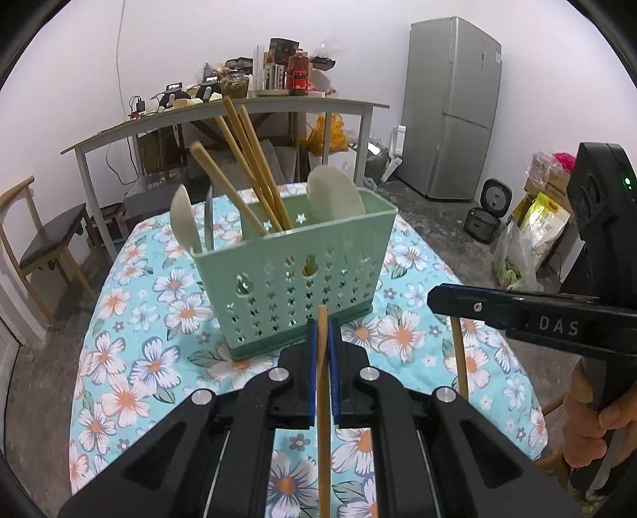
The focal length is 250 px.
Operator: Can you tell how far the floral tablecloth at (x=131, y=330) is from the camera in inches?
Robot: 9.4 in.
Operator: Can you tell how far point (x=233, y=372) is from the camera in inches?
Robot: 8.9 in.
Operator: Can you tell how far the wooden chopstick at (x=323, y=418) is from the camera in inches?
Robot: 4.0 in.
Operator: Can you tell how far the green perforated utensil holder at (x=302, y=274) is from the camera in inches?
Robot: 8.3 in.
Operator: Can you tell how far the fridge at (x=450, y=107) is from the camera in inches?
Robot: 51.2 in.
Operator: Can you tell how far the grey side table at (x=199, y=114) is from the camera in inches?
Robot: 23.0 in.
Operator: In the actual world, the green perforated utensil holder at (x=302, y=274) is how far from the floral tablecloth at (x=131, y=330) in inches?
Robot: 9.4 in.
